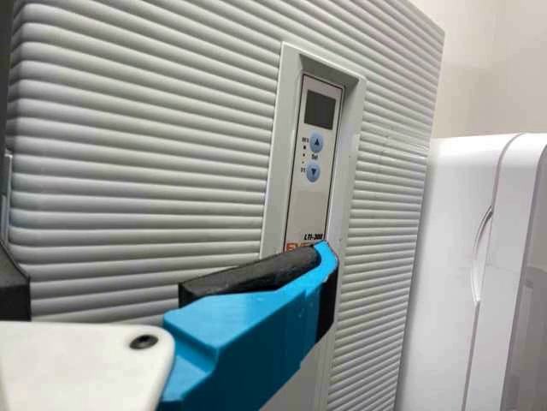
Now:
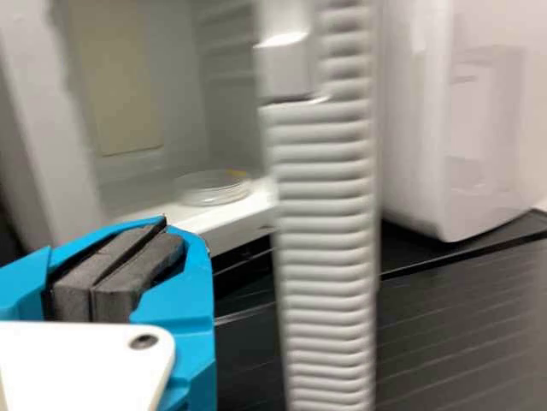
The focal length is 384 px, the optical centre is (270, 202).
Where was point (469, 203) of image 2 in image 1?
out of view
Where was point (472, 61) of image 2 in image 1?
[507, 331]
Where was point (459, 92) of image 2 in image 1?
[492, 359]
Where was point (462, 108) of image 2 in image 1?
[494, 377]
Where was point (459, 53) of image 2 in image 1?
[495, 321]
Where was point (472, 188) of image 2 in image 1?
out of view
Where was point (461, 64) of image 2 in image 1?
[496, 332]
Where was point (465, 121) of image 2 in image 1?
[496, 391]
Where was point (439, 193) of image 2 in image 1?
out of view
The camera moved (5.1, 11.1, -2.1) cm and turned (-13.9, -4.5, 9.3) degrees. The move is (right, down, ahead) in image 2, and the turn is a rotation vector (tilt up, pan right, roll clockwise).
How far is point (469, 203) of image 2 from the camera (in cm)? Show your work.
In image 1: out of view, so can't triangulate
Depth by eye ≈ 35.1 cm
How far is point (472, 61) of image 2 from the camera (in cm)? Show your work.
In image 1: (507, 331)
Lens distortion: small
Without the rotation = (507, 331) rotated by (13.9, 4.5, -9.3) degrees = (551, 196)
Parallax in y = 196 - 61 = 135 px
Pixels from centre = 196 - 202 = -6 px
Depth = (focal length · move down - pixels from centre · move ahead) / parallax = (384 · 11.1 - (-6) · (-2.1)) / 135 = (4262.4 - 12.6) / 135 = 4249.8 / 135 = 31.5 cm
